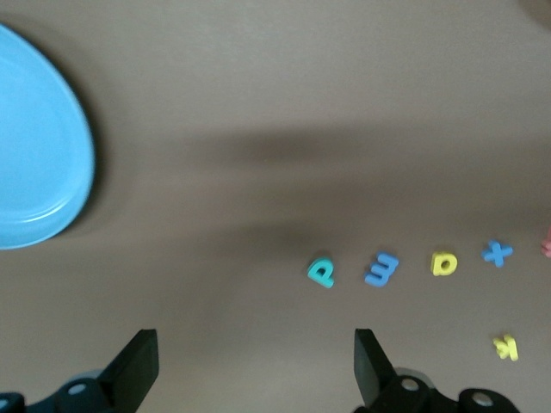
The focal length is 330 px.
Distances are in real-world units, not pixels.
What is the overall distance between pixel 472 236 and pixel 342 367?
0.698ft

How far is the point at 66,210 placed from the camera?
302 millimetres

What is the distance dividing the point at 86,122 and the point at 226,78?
0.124 m

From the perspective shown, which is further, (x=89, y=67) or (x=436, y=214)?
(x=436, y=214)

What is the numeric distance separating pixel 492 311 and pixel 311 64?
339 millimetres

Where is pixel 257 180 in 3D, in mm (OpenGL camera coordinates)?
(-19, 28, -317)

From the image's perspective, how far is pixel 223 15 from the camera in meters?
0.267

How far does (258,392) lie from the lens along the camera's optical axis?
40.8cm

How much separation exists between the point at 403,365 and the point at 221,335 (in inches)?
8.79

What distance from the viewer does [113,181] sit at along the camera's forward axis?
31.1cm

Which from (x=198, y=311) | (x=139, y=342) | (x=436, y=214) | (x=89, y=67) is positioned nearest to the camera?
(x=139, y=342)

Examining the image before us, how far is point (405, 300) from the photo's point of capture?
37.1 cm

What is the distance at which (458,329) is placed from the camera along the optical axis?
388 mm

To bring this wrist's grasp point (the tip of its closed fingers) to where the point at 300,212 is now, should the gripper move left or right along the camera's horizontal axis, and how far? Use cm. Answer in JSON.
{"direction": "right", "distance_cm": 3.3}

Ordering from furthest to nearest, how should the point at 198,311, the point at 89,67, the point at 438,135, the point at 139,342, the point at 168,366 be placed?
the point at 168,366 > the point at 198,311 > the point at 438,135 > the point at 89,67 > the point at 139,342

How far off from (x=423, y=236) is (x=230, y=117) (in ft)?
0.744

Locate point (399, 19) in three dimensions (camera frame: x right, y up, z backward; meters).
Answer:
(0.101, 0.158, -0.273)

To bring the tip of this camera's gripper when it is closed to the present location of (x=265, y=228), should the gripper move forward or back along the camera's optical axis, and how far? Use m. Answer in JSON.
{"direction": "forward", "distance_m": 0.170}

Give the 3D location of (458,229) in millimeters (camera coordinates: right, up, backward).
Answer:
(187, -20, -344)

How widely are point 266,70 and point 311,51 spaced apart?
0.041 metres

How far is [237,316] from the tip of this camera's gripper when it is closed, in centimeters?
21.4

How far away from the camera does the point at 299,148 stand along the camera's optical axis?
0.308 meters

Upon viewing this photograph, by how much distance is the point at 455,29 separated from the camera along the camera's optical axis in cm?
27.7

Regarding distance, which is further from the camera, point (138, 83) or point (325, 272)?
point (325, 272)

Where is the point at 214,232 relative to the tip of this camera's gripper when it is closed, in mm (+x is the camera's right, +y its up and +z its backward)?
(-53, 40, -169)

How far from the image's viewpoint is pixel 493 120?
12.01 inches
